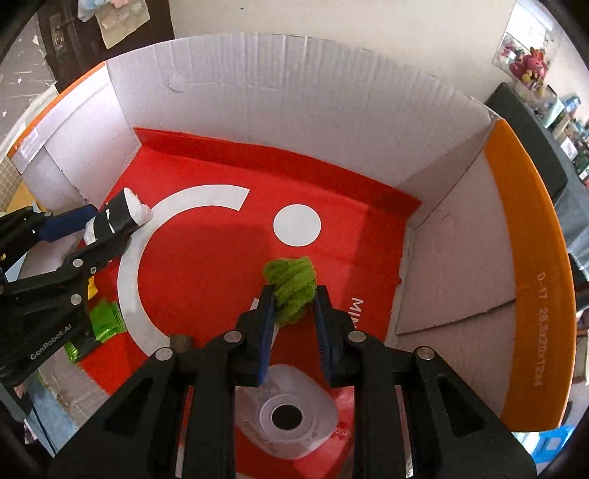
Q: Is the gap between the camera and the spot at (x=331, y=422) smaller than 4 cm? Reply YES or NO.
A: NO.
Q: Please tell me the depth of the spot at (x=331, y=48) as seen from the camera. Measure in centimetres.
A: 7.9 cm.
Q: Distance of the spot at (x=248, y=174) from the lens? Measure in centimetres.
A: 16.7 cm.
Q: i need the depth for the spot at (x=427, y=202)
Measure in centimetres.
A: 13.2 cm.
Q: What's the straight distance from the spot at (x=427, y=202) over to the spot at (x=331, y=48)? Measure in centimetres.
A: 11.1 cm.
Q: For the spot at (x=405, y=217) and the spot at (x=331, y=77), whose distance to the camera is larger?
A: The spot at (x=405, y=217).
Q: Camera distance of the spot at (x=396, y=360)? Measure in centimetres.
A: 6.6 cm.
